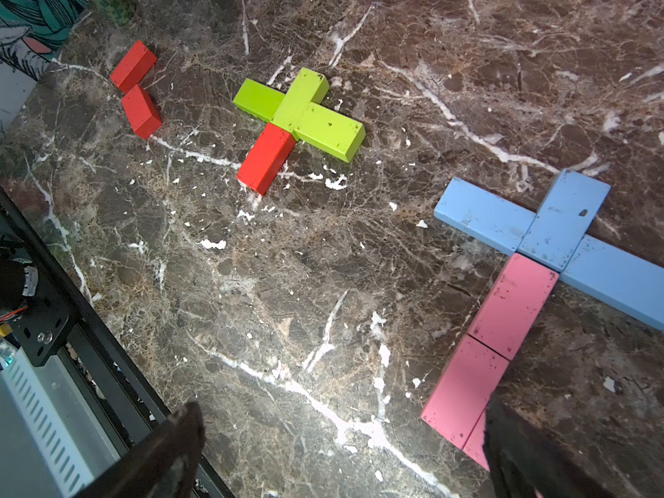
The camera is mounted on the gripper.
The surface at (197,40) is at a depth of 363 mm.
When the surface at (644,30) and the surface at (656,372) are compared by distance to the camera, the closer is the surface at (656,372).
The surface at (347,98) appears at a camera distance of 272 mm.
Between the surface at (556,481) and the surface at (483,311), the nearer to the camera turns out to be the surface at (556,481).
